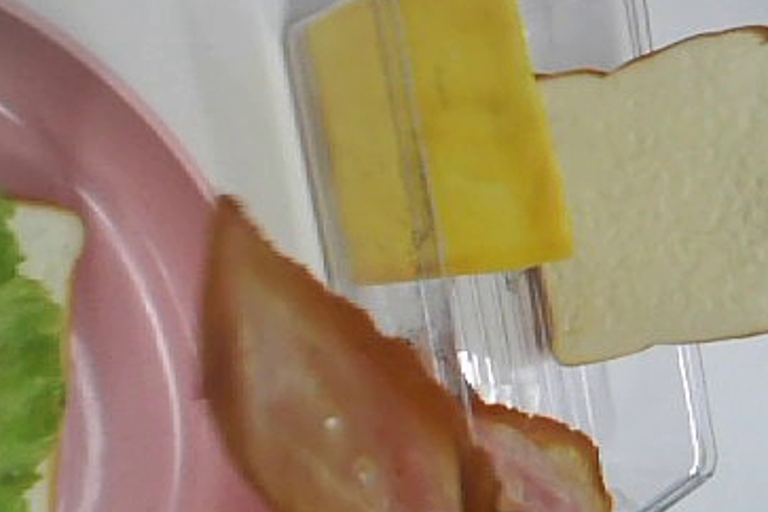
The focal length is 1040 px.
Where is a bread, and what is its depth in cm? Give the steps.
Position in the image: (747, 189)
Edge pixels: (701, 37), (751, 334)
Span in the image = √((751 - 701)² + (334 - 37)²) = 301 px
Real span ≈ 10.0 cm
Distance = focal length · real span / span in the image = 1040 · 10.0 / 301 = 34.6 cm
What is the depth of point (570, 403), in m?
0.41
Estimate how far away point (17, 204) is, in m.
0.22
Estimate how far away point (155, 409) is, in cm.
25.9
